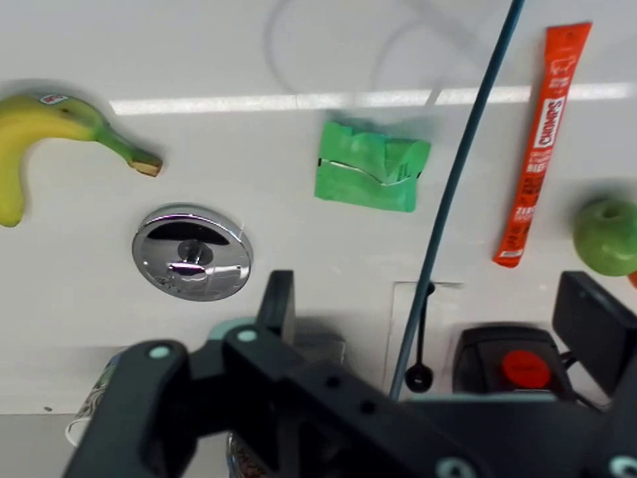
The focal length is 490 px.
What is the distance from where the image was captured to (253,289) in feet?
1.900

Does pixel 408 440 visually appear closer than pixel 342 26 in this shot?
Yes

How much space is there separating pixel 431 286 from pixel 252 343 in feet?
1.540

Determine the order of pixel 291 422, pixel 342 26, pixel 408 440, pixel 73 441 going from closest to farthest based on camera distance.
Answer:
pixel 408 440, pixel 291 422, pixel 342 26, pixel 73 441

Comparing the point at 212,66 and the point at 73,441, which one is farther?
the point at 73,441

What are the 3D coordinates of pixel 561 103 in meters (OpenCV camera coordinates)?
(0.205, -0.114, 0.407)

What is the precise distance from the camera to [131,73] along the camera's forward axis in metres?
0.419

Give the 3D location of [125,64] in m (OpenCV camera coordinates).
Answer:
(-0.162, -0.147, 0.414)

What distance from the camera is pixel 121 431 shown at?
0.086m

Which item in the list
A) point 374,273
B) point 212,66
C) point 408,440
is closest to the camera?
point 408,440

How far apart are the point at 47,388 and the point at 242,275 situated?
404 millimetres

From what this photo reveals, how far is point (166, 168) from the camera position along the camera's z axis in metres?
0.478

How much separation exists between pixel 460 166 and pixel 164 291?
0.363m

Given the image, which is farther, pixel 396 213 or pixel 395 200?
pixel 396 213

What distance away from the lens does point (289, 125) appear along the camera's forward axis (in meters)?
0.443

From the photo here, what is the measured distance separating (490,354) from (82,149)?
48.9 centimetres

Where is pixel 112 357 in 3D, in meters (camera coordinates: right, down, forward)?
(-0.280, 0.162, 0.670)

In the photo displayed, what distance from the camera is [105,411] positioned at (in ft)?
0.297

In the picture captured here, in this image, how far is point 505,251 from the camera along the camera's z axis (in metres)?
0.512

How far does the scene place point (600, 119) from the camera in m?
0.424

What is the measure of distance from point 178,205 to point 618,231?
0.425 meters

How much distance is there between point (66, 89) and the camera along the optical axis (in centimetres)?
43.1

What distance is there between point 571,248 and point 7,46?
1.856 ft
